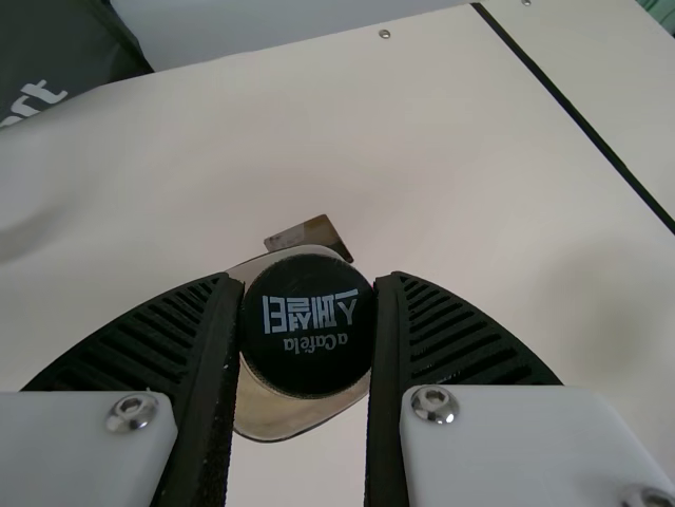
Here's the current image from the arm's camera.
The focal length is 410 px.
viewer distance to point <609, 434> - 6.3 cm
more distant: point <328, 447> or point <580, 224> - point <580, 224>
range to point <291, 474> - 27.8 cm
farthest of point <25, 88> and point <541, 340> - point <541, 340>
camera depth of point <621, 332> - 38.8 cm
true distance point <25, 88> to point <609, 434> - 38.5 cm
